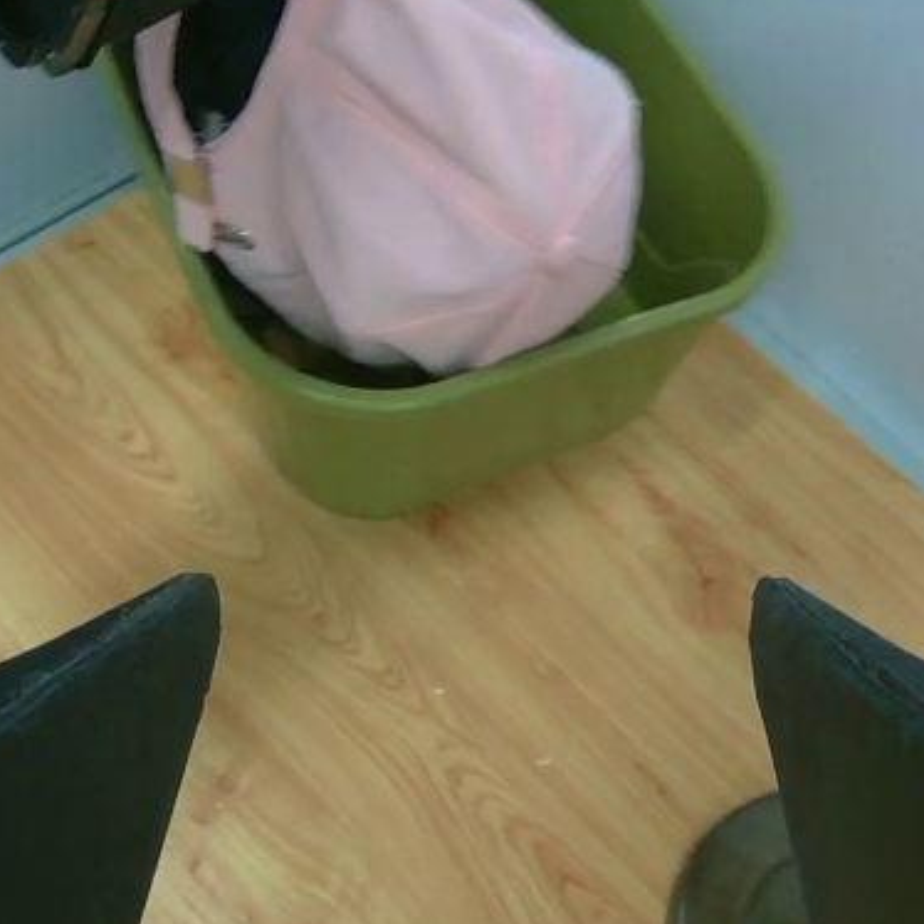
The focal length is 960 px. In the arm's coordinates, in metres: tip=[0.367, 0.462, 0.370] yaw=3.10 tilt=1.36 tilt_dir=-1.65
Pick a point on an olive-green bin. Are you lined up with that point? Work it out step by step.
Olive-green bin: at (371, 455)
Where the gripper would land, going straight down: (381, 862)
Offset right in the image: about -0.020 m
Offset up in the image: about 0.159 m
Image right, in the arm's axes = (cos(yaw), sin(yaw)) = (cos(3.10), sin(3.10)) = (-0.999, 0.042)
Image up, in the arm's axes = (-sin(yaw), cos(yaw)) = (-0.042, -0.999)
Move = offset right * image right + offset up * image up = -0.020 * (-0.999, 0.042) + 0.159 * (-0.042, -0.999) = (0.013, -0.160) m
Goal = tip + move = (0.367, 0.462) + (0.013, -0.160) = (0.380, 0.302) m
Length of the move = sqrt(0.013^2 + (-0.160)^2) = 0.161 m
Lined up (within 0.02 m)? 0.161 >= 0.02, so no
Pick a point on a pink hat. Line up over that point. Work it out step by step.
Pink hat: at (421, 184)
Where the gripper would land, going straight down: (381, 862)
Offset right in the image: about -0.010 m, ignoring height (the point only appears right of the landing spot because of the viewpoint)
Offset up in the image: about 0.189 m
Image right, in the arm's axes = (cos(yaw), sin(yaw)) = (cos(3.10), sin(3.10)) = (-0.999, 0.042)
Image up, in the arm's axes = (-sin(yaw), cos(yaw)) = (-0.042, -0.999)
Move = offset right * image right + offset up * image up = -0.010 * (-0.999, 0.042) + 0.189 * (-0.042, -0.999) = (0.002, -0.189) m
Goal = tip + move = (0.367, 0.462) + (0.002, -0.189) = (0.369, 0.273) m
Length of the move = sqrt(0.002^2 + (-0.189)^2) = 0.189 m
Lined up already (within 0.02 m)? 0.189 >= 0.02, so no
